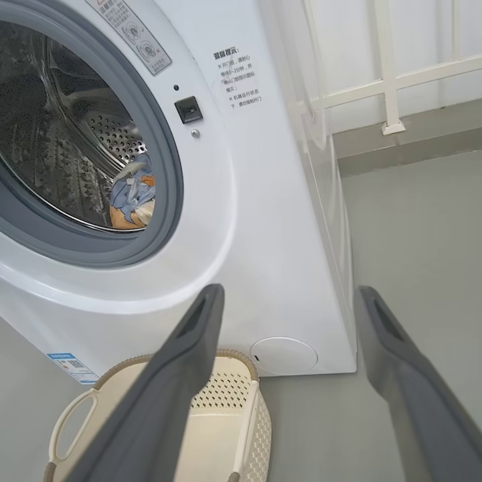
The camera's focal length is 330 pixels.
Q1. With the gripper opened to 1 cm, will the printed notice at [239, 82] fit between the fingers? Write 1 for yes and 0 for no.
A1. 0

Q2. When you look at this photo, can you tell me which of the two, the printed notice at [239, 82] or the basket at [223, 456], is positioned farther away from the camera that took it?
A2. basket

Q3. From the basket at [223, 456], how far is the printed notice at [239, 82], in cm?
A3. 49

